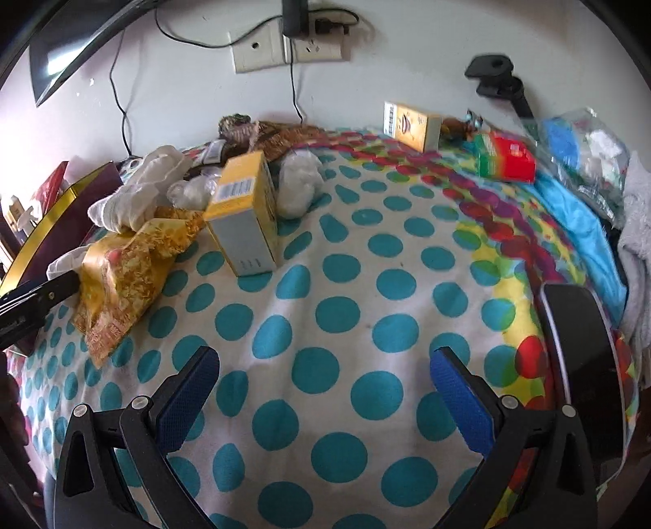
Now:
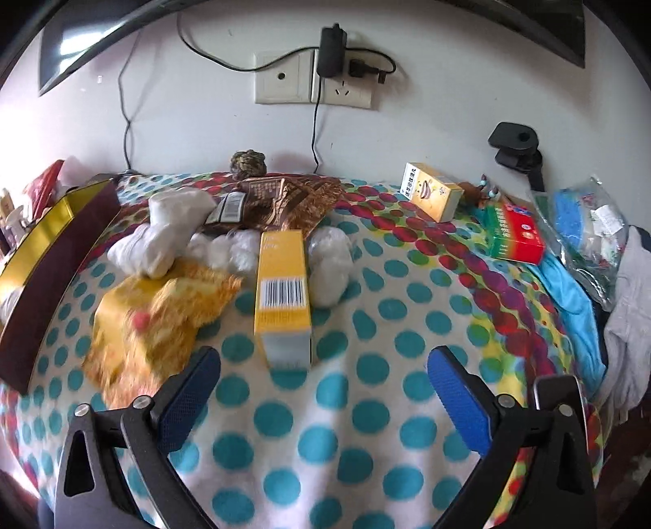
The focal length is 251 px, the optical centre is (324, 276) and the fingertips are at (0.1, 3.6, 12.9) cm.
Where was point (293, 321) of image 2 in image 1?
[238, 205]
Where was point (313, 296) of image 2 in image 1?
[279, 207]
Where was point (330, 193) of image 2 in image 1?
[305, 132]
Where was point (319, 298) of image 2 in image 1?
[285, 207]
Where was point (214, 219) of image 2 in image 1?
[197, 164]
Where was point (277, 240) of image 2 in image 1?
[240, 160]
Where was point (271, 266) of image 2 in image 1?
[231, 176]
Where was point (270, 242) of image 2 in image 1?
[234, 163]
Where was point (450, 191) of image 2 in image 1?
[427, 119]
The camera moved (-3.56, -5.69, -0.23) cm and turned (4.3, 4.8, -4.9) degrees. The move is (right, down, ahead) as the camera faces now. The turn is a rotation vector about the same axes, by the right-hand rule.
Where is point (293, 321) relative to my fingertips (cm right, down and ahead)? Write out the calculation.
Same point in image 1: (238, 205)
Lens distortion: small
Corrected for the turn = (238, 205) rotated by (-4.3, -4.8, 4.9) degrees = (221, 215)
Parallax in y = 215 − 321 = -106 px
Pixels from centre = 215 − 276 = -61 px
Depth = (focal length × move down − pixels from centre × move ahead) / parallax = (251 × (-5.69) − (-61) × (-0.23)) / (-106) = (-1428.19 − 14.03) / (-106) = -1442.22 / (-106) = 13.6 cm
Right of the camera = (x − centre x) × depth / focal length = (293 − 324) × 13.6 / 251 = -1.7 cm
Down from the camera = (y − centre y) × depth / focal length = (321 − 276) × 13.6 / 251 = 2.4 cm
From the fingertips = (right, down, depth) − fingertips = (-1.7, 2.4, 13.6) − (0.1, 3.6, 12.9) = (-1.8, -1.2, 0.7) cm
Would closing now pinch that exact spot? maybe
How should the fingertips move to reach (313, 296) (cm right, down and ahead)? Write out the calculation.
Same point in image 1: (279, 207)
Lens distortion: small
Corrected for the turn = (279, 207) rotated by (-4.3, -4.8, 4.9) degrees = (263, 221)
Parallax in y = 221 − 296 = -75 px
Pixels from centre = 221 − 276 = -55 px
Depth = (focal length × move down − pixels from centre × move ahead) / parallax = (251 × (-5.69) − (-55) × (-0.23)) / (-75) = (-1428.19 − 12.65) / (-75) = -1440.84 / (-75) = 19.2 cm
Right of the camera = (x − centre x) × depth / focal length = (313 − 324) × 19.2 / 251 = -0.8 cm
Down from the camera = (y − centre y) × depth / focal length = (296 − 276) × 19.2 / 251 = 1.5 cm
From the fingertips = (right, down, depth) − fingertips = (-0.8, 1.5, 19.2) − (0.1, 3.6, 12.9) = (-0.9, -2.1, 6.3) cm
Would closing now pinch that exact spot? no
